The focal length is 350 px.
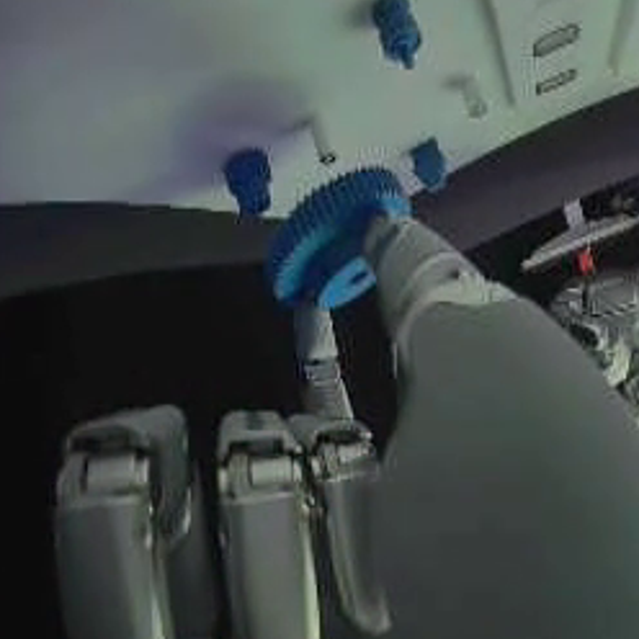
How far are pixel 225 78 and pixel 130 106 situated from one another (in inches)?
1.36

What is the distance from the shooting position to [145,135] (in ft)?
0.414

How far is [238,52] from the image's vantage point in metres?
0.109

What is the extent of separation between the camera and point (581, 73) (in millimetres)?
139

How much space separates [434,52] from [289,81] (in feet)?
0.201

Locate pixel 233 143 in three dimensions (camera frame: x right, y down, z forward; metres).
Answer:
(-0.041, -0.064, 0.153)

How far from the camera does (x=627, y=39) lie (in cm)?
10.8

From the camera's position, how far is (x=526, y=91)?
0.501 feet

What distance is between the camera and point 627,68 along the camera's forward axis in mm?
133

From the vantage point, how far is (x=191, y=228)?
0.743ft

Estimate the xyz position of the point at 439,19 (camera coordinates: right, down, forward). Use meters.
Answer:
(0.040, -0.095, 0.112)

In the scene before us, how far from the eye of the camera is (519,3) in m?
0.097

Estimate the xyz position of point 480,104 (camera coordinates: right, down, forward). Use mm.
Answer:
(73, -88, 147)

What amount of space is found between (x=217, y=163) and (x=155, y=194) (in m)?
0.033

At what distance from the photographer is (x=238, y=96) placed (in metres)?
0.128

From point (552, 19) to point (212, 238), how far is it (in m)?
0.230
